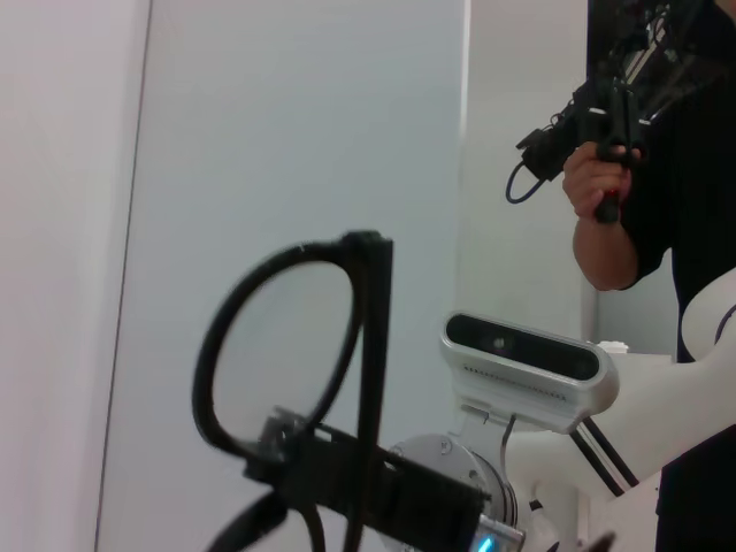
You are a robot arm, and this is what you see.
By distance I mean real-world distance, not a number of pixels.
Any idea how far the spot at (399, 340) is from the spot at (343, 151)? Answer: 22.7 cm
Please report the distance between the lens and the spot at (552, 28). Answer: 182.1 cm
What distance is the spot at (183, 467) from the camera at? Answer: 79.8 cm
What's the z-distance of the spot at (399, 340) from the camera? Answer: 77.0 cm
